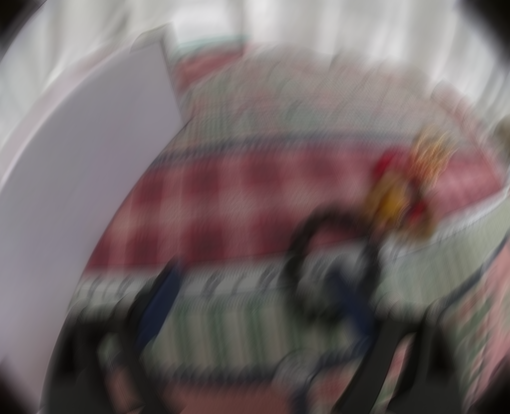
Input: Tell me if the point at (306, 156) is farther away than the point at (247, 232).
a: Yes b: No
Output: a
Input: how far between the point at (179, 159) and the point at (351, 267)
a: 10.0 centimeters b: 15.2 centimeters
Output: b
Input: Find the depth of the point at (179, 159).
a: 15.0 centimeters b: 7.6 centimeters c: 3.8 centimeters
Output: a
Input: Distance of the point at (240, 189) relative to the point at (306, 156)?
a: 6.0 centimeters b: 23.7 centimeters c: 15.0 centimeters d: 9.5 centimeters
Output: a
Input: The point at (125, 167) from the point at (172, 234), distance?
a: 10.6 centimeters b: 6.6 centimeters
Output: b
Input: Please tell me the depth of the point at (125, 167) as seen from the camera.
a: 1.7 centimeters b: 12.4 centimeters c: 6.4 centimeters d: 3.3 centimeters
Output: b
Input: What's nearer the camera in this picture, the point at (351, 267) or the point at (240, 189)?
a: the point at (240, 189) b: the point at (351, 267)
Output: b
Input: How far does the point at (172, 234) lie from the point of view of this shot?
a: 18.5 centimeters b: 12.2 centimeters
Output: b
